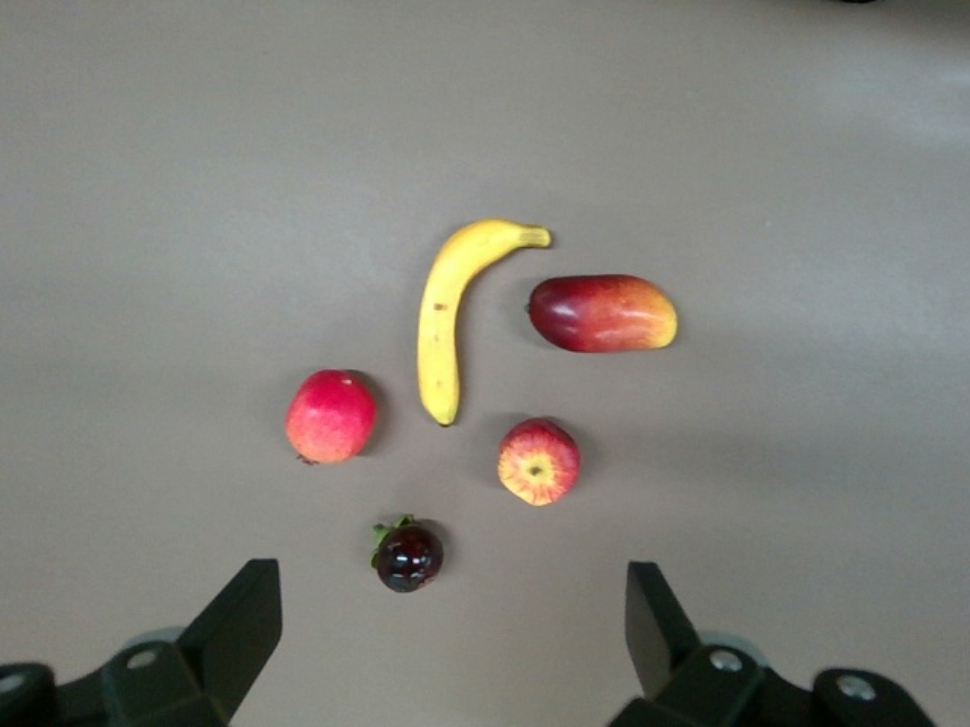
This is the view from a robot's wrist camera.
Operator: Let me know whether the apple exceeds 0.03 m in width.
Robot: Yes
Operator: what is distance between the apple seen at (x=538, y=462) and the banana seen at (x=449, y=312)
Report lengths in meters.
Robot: 0.145 m
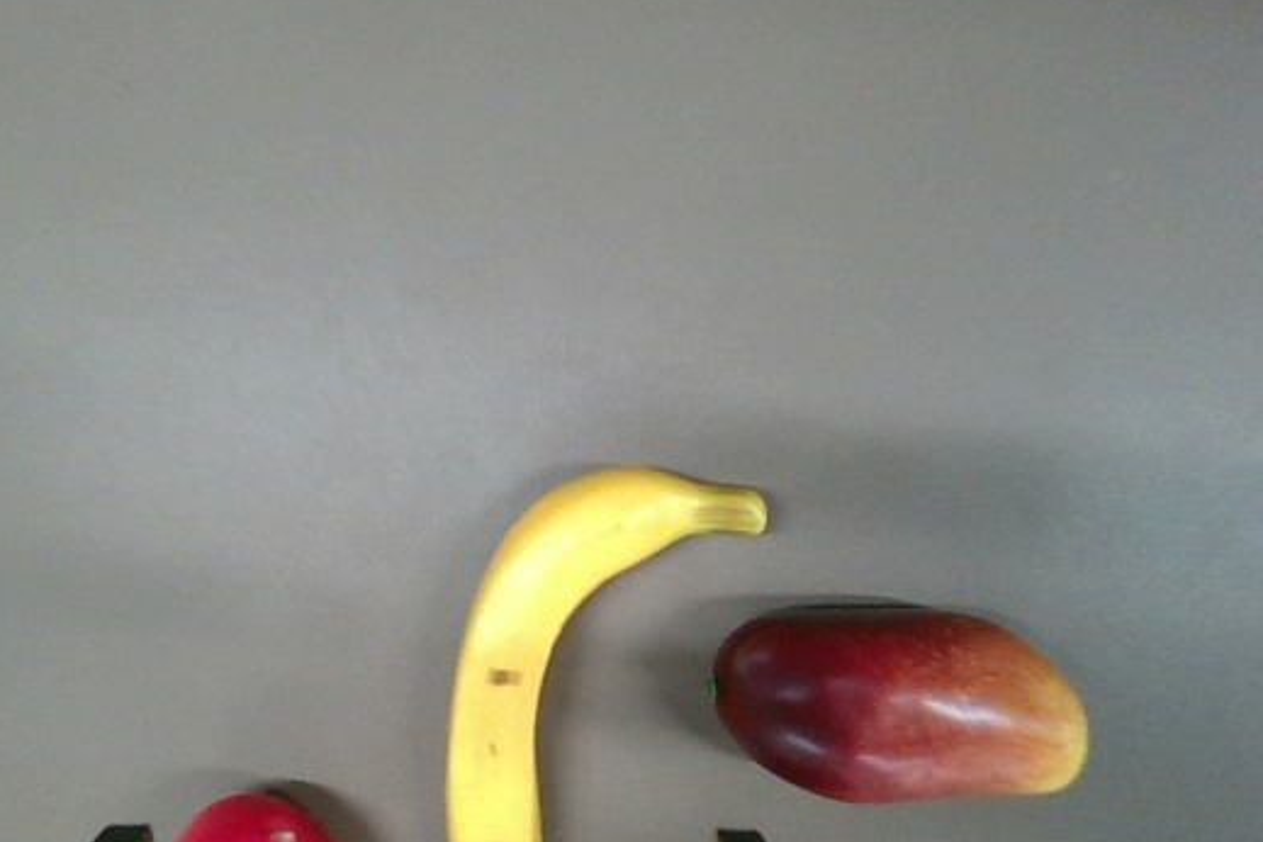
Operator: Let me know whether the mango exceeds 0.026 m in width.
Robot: Yes
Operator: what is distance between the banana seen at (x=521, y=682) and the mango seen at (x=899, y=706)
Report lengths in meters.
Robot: 0.124 m
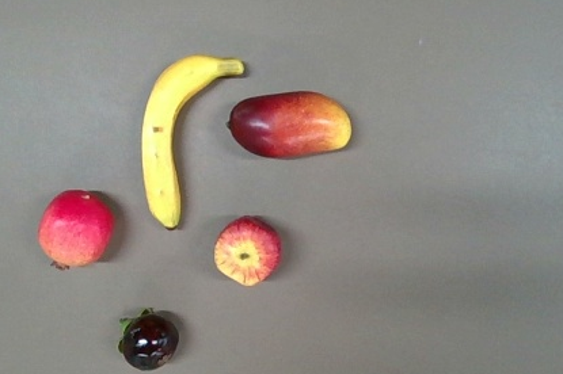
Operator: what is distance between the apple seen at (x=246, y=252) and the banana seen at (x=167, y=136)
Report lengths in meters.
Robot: 0.145 m
